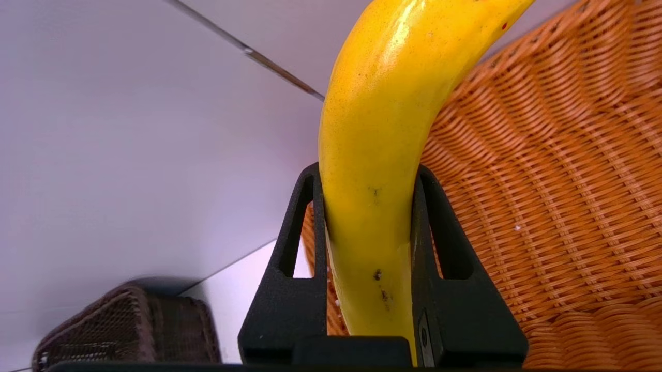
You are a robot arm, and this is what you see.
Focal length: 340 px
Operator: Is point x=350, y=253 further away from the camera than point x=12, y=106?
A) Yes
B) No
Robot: B
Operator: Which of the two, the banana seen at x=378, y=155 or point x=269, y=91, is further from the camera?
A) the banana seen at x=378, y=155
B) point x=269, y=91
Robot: B
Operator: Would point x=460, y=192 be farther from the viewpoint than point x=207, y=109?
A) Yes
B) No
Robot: A
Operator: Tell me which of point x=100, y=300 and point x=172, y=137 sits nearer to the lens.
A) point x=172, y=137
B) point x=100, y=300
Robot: A
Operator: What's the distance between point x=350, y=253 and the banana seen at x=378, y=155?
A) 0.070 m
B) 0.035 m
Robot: B
